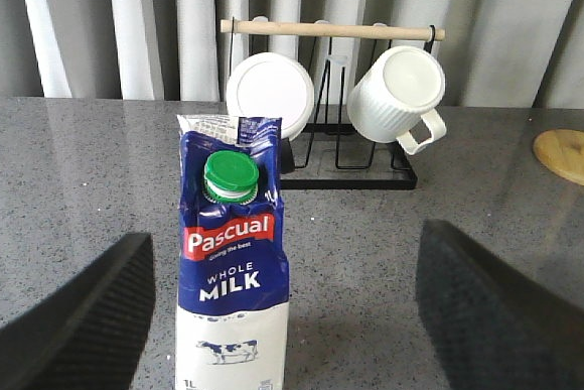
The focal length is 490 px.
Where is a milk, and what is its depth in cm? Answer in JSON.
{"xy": [233, 261], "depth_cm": 28.2}
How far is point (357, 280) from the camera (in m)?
0.461
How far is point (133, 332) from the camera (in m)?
0.094
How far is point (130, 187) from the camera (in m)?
0.547
